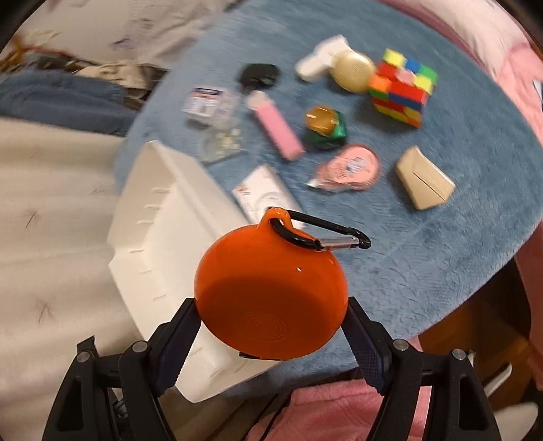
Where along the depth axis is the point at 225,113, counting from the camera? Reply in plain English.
Its depth is about 11.2 in.
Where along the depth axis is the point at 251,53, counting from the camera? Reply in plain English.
Its depth is about 11.2 in.
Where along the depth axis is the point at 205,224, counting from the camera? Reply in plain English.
Its depth is about 12.1 in.
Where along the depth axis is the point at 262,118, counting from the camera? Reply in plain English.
Its depth is about 9.7 in.
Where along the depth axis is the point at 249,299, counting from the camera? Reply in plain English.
Its depth is about 3.4 in.
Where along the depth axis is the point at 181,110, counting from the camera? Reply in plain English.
Its depth is about 13.7 in.
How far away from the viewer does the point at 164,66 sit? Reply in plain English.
About 24.0 in from the camera.
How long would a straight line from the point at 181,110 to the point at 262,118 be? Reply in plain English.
Roughly 7.9 in.
